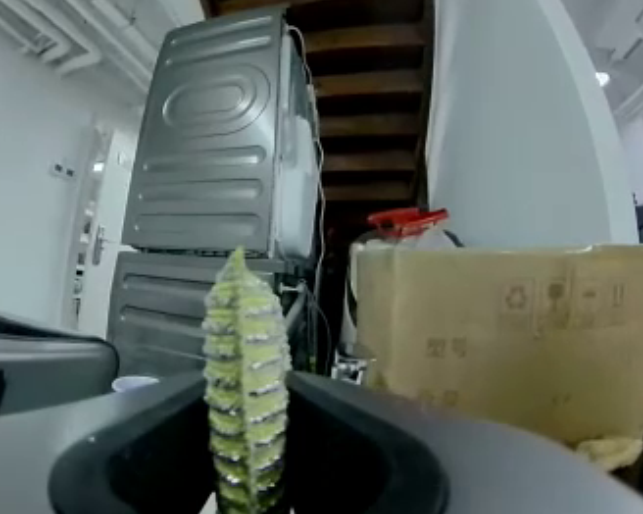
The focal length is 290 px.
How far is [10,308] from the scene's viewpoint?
1283 millimetres

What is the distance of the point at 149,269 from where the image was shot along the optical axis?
0.718 metres

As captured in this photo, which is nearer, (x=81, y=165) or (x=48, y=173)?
(x=48, y=173)

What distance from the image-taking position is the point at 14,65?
1.083m

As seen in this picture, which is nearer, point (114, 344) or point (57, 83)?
point (114, 344)

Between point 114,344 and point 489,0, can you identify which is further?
point 489,0

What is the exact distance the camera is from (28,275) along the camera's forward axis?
56.07 inches

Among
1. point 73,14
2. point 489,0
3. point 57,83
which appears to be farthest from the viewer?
point 57,83

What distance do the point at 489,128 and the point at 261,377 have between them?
1.464 m

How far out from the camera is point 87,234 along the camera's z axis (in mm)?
1916

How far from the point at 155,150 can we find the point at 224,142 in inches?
9.03

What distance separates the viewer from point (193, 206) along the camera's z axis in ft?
2.362

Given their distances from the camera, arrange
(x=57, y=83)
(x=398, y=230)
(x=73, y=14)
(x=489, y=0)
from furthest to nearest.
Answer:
(x=57, y=83) > (x=73, y=14) > (x=489, y=0) > (x=398, y=230)

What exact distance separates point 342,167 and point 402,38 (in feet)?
2.977

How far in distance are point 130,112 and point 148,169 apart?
231.6cm

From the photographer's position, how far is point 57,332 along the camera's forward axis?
0.094m

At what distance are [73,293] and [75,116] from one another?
4.772 ft

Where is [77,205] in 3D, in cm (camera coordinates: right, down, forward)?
(-190.4, -38.5, 180.6)

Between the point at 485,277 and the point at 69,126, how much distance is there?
8.917 ft

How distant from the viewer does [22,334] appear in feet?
0.269

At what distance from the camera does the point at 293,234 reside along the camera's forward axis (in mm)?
746

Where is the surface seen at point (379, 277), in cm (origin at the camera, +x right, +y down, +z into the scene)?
(8.8, 3.1, 45.7)

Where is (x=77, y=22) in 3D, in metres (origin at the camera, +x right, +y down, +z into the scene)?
(-1.531, -1.545, 1.159)
